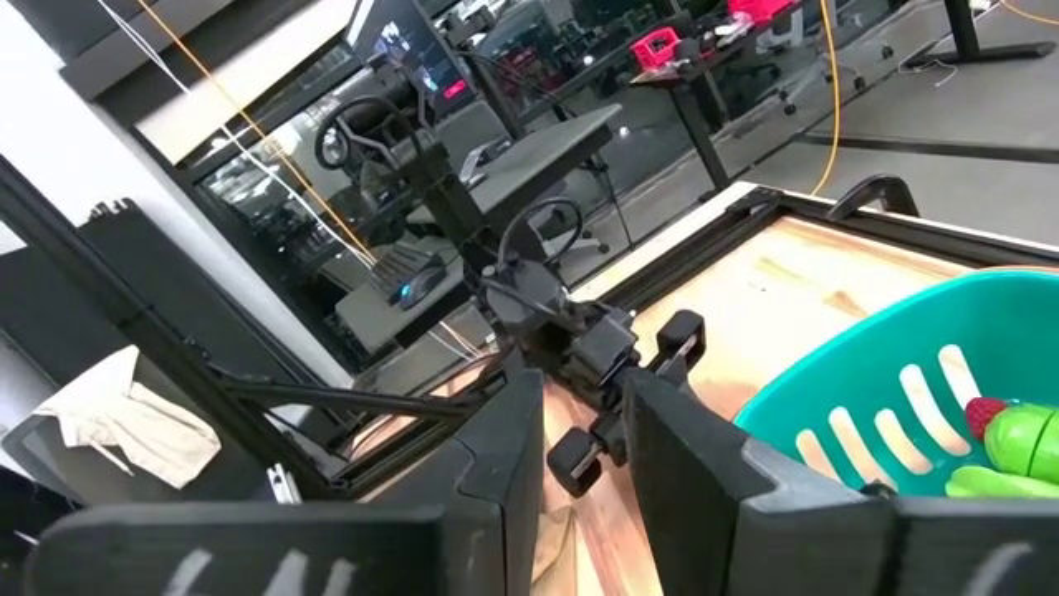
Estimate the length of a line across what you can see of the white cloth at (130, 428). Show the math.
Actual size ~ 43.6 cm
Edges: (81, 376), (183, 484)
Apparent size = sqrt((183 - 81)**2 + (484 - 376)**2) = 149 px
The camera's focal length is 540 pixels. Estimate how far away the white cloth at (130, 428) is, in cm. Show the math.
Distance = focal length * actual size / apparent size = 540 * 43.6 / 149 = 158.0 cm
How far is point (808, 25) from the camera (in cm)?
315.1
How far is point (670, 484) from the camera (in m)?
0.078
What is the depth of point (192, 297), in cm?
296.6
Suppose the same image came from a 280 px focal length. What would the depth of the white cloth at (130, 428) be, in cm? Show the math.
Distance = focal length * actual size / apparent size = 280 * 43.6 / 149 = 81.9 cm
